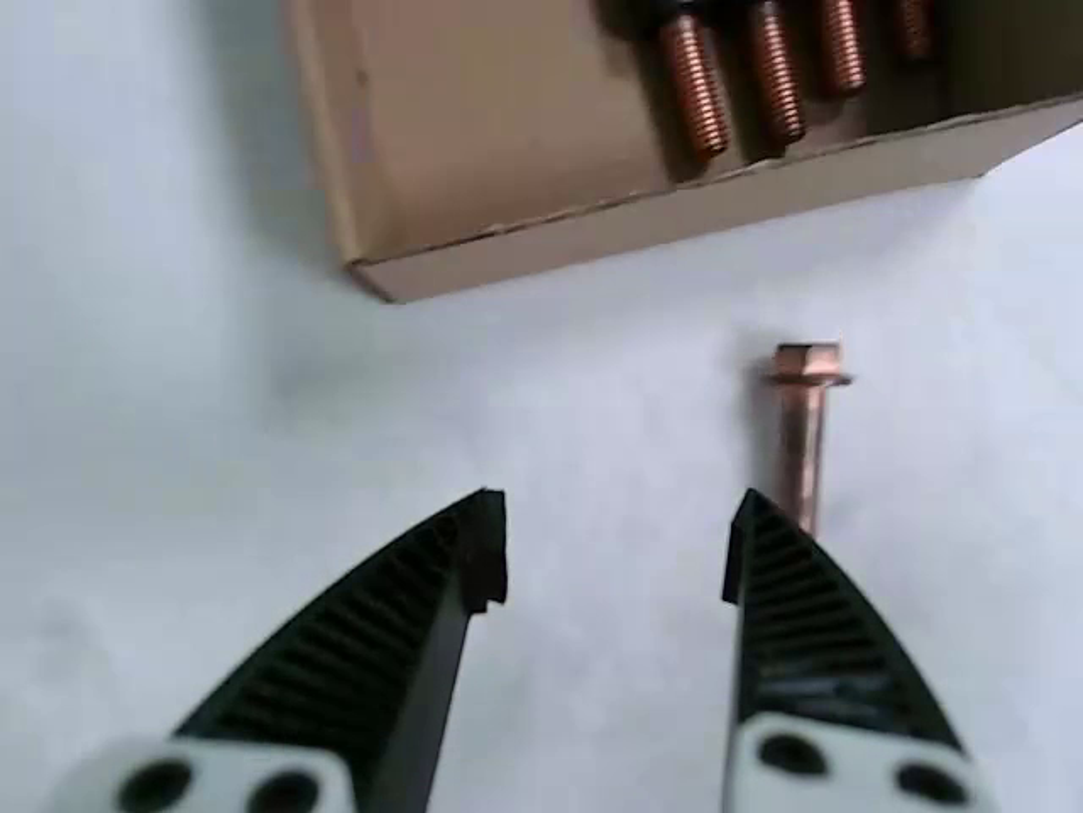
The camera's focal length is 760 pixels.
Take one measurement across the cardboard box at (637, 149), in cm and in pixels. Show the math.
True span ~ 14.6 cm
Endpoints: (317, 149), (1022, 149)
Span in the image = 1022 - 317 = 705 px
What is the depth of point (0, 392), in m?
0.183
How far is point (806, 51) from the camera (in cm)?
18.3
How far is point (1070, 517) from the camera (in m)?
0.187
